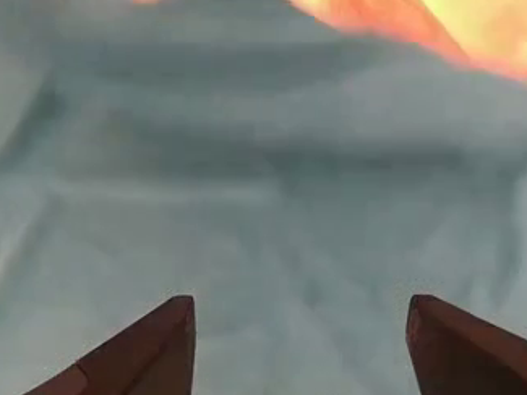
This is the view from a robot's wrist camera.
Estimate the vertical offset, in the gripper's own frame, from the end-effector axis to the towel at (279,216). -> The up/down move of the end effector in its own frame that lines it up with the towel at (279,216) is 3.5 cm down.
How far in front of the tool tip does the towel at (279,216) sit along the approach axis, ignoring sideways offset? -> Along the tool axis, the towel at (279,216) sits beyond the tool tip by 17.1 cm.
